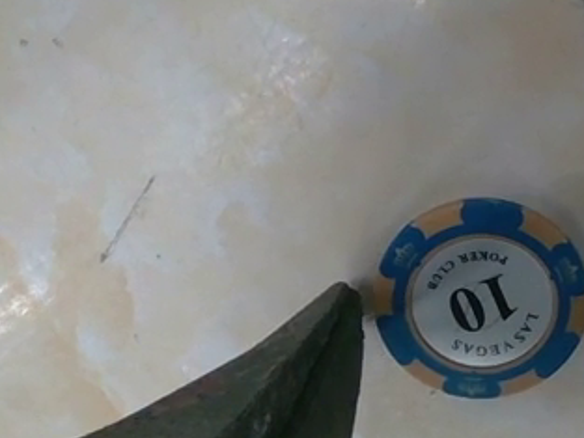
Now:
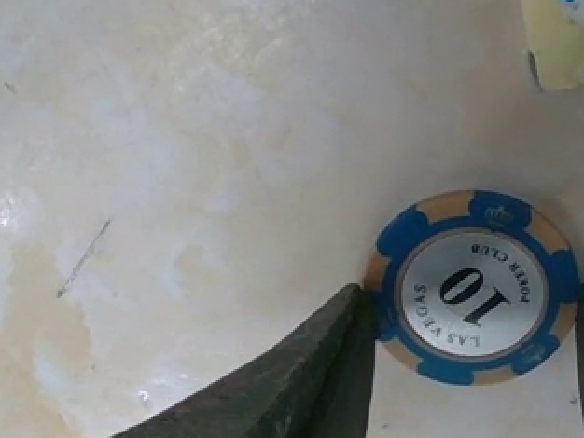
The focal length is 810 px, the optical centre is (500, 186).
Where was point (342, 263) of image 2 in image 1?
[379, 212]
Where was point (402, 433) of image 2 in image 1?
[449, 400]
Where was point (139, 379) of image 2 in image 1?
[181, 348]
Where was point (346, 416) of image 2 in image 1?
on the gripper
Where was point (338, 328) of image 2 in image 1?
on the gripper
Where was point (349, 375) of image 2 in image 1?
on the gripper
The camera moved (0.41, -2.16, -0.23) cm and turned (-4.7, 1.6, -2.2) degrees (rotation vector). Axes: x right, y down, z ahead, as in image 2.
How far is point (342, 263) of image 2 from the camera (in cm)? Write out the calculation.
Same point in image 1: (379, 212)
Lens distortion: small
With the camera's turn undone = (379, 212) rotated by (4.7, -1.6, 2.2) degrees = (356, 140)
Parallax in y = 140 − 263 = -123 px
Pixels from centre = 140 − 186 = -46 px
Depth = (focal length × move down − pixels from centre × move ahead) ÷ parallax = (810 × (-2.16) − (-46) × (-0.23)) ÷ (-123) = (-1749.6 − 10.58) ÷ (-123) = -1760.18 ÷ (-123) = 14.3 cm
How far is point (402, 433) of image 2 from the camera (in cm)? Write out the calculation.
Same point in image 1: (449, 400)
Lens distortion: small
With the camera's turn undone = (449, 400) rotated by (4.7, -1.6, 2.2) degrees = (421, 328)
Parallax in y = 328 − 433 = -105 px
Pixels from centre = 328 − 186 = 142 px
Depth = (focal length × move down − pixels from centre × move ahead) ÷ parallax = (810 × (-2.16) − 142 × (-0.23)) ÷ (-105) = (-1749.6 − (-32.66)) ÷ (-105) = -1716.94 ÷ (-105) = 16.4 cm
